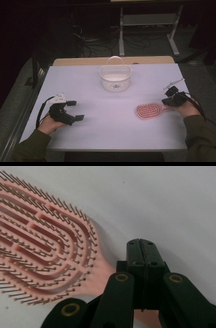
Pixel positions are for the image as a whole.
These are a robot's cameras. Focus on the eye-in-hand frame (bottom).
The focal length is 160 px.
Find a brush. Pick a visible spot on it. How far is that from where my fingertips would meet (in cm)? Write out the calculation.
Where the fingertips would meet: pixel (136, 249), depth ~ 11.2 cm
Brush: pixel (23, 232), depth ~ 12.8 cm
Forward = object depth - fingertip depth = 12.8 - 11.2 = 1.6 cm
Right of the fingertips ~ -8.9 cm
Down from the fingertips ~ -1.3 cm
Straight-line distance = sqrt(forward**2 + right**2 + down**2) = sqrt(1.6**2 + (-8.9)**2 + (-1.3)**2) = 9.1 cm
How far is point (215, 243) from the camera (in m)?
0.133
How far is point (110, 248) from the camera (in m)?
0.128
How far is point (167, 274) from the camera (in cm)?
7.3
